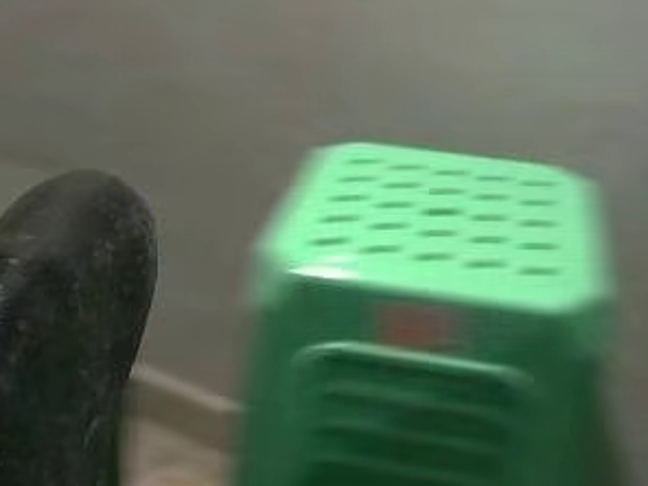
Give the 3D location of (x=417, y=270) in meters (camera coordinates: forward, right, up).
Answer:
(0.668, 0.070, -0.020)

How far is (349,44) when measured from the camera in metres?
0.919

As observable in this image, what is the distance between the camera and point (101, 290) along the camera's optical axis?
0.287 ft

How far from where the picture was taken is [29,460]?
0.071m

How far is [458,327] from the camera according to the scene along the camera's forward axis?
26.37 inches

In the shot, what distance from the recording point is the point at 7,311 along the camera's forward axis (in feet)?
0.229

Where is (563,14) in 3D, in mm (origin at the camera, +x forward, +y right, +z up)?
(819, 229, 218)

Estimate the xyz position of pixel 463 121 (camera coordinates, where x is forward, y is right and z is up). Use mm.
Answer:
(898, 143, 125)

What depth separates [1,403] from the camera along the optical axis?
66 mm

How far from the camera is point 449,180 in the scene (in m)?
0.782

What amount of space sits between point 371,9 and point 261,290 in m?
0.349

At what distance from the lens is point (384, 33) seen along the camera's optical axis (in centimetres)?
89.8

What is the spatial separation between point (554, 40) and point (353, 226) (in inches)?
11.50

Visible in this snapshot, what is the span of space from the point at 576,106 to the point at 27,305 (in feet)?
2.723

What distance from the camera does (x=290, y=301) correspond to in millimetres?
689
